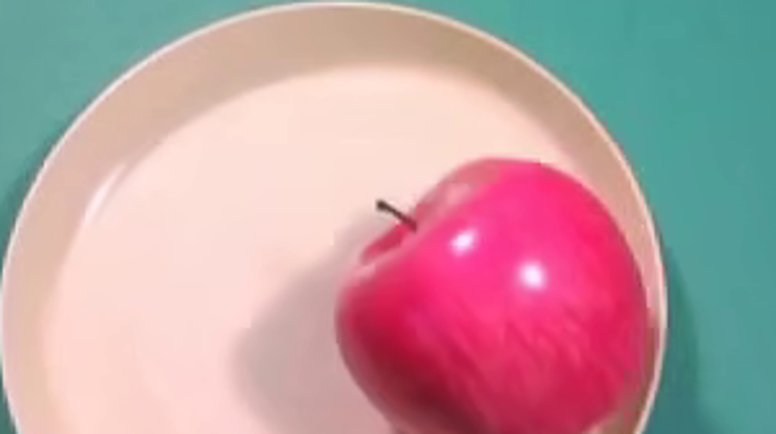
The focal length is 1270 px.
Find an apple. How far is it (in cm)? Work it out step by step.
Position in the image: (495, 313)
Opposite edges: (354, 377), (631, 256)
Apparent size = √((631 − 354)² + (377 − 256)²) = 302 px
Actual size ≈ 7.4 cm
Depth = focal length × actual size / apparent size = 1270 × 7.4 / 302 = 31.1 cm
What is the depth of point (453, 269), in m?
0.295
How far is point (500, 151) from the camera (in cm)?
38.7
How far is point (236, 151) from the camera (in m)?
0.387
